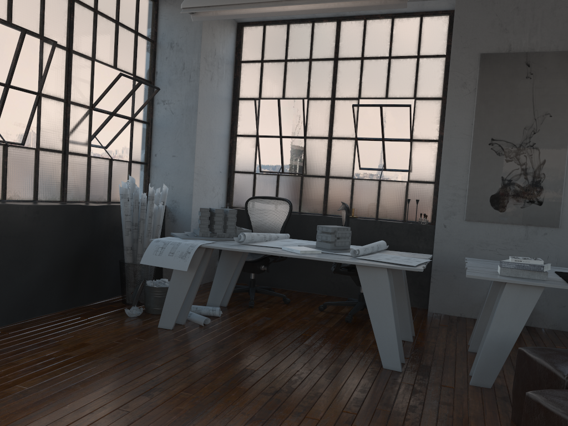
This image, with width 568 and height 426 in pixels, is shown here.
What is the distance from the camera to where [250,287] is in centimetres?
510

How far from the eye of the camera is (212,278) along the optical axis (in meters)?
6.00

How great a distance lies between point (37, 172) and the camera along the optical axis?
4130 millimetres

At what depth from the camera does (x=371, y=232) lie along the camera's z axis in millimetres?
5429

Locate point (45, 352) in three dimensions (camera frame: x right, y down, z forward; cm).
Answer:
(-152, 80, 314)

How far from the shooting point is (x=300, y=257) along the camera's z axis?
3391 mm

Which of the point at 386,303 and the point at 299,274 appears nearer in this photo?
the point at 386,303

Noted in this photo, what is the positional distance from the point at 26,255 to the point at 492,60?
452 cm

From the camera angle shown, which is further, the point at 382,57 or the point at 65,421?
the point at 382,57

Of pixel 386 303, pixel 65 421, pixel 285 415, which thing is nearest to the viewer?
pixel 65 421

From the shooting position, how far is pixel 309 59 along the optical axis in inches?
226

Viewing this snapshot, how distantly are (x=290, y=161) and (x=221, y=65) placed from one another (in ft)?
4.52

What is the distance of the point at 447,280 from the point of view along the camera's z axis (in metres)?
5.02

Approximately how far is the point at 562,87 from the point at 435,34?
1420mm

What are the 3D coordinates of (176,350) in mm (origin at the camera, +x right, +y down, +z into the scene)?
(-734, 845, 3362)

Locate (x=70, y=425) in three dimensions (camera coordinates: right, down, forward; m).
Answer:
(-0.97, 0.90, 2.23)

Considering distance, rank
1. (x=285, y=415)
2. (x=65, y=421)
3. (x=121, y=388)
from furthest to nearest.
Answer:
(x=121, y=388)
(x=285, y=415)
(x=65, y=421)

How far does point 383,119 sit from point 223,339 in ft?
9.82

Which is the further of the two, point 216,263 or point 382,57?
point 216,263

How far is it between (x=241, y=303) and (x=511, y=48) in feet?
11.9

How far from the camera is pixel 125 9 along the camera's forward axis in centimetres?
499

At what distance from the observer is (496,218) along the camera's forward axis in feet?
15.8

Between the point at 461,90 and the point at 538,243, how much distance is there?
168 cm
